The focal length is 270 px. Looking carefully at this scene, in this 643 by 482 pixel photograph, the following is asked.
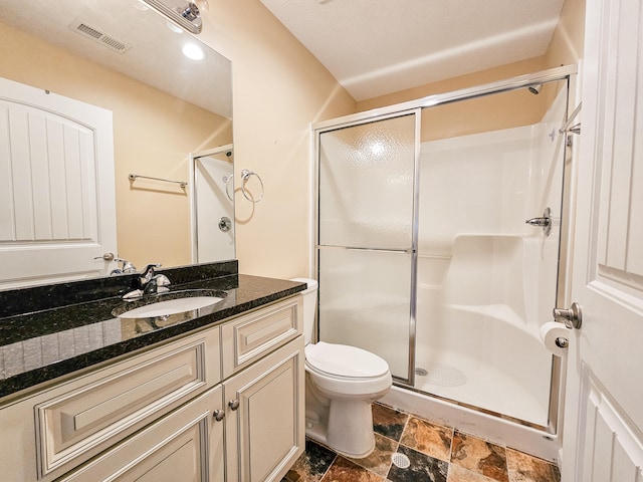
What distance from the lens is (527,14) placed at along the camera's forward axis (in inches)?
64.7

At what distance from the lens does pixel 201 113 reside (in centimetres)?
132

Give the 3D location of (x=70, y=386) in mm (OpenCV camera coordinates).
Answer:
(-484, 280, 522)

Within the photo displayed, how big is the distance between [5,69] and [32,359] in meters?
0.87

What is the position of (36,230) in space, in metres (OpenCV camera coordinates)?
(-0.90, -0.03, 0.86)

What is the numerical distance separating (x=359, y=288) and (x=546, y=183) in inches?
56.6

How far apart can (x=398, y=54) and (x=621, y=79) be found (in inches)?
72.3

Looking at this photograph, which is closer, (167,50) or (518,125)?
(167,50)

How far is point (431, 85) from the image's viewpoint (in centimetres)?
242

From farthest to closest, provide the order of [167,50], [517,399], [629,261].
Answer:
[517,399] → [167,50] → [629,261]

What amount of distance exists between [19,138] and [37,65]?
0.79 ft

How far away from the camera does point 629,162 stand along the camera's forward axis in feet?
1.62

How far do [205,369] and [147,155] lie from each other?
0.89 metres

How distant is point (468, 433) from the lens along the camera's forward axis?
1535mm

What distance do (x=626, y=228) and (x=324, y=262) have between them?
1735 millimetres

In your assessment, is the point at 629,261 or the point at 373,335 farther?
the point at 373,335

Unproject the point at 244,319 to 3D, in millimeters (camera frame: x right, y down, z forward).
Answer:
(-258, 265, 907)

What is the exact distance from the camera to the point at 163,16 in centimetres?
116

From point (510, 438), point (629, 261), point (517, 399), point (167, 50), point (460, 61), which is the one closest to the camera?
point (629, 261)

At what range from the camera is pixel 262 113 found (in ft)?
5.40

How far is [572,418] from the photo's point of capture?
0.71m

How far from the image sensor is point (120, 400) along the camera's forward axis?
0.59 m

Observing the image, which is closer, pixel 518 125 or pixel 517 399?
pixel 517 399
